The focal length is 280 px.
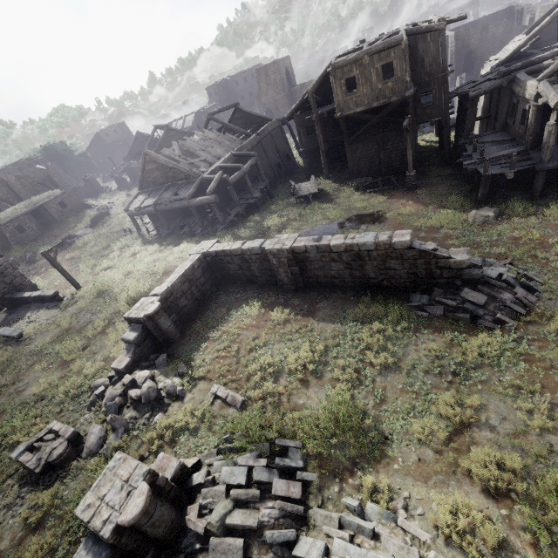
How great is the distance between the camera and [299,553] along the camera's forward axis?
221 inches

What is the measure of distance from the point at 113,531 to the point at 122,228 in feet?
93.7

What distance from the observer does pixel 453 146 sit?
24.4 m

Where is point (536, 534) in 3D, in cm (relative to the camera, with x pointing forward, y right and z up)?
(490, 453, -450)

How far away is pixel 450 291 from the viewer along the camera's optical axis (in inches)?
411

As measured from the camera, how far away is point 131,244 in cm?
2633

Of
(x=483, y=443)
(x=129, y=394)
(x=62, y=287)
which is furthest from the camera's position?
(x=62, y=287)

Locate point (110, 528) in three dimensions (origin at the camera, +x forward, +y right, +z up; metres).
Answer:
(5.53, -3.34, -4.95)

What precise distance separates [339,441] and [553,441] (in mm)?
4590

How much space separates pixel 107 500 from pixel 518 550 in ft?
25.9

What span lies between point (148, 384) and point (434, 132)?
34140mm

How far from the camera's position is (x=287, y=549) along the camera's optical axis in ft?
19.1

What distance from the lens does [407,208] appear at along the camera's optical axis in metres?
17.5

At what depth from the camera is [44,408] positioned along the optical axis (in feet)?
36.9

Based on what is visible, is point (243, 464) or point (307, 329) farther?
point (307, 329)

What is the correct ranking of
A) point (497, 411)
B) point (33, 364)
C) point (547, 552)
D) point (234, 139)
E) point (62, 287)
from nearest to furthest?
point (547, 552) < point (497, 411) < point (33, 364) < point (62, 287) < point (234, 139)

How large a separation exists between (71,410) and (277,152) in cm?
2925

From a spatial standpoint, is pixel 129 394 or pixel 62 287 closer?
pixel 129 394

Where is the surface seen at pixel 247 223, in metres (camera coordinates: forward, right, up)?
(21.48, -2.45, 4.26)

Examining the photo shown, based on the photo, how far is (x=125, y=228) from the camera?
1173 inches

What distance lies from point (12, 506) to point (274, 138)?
32.2 metres

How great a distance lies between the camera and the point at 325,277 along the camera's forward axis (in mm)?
12766

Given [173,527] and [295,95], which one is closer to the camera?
[173,527]
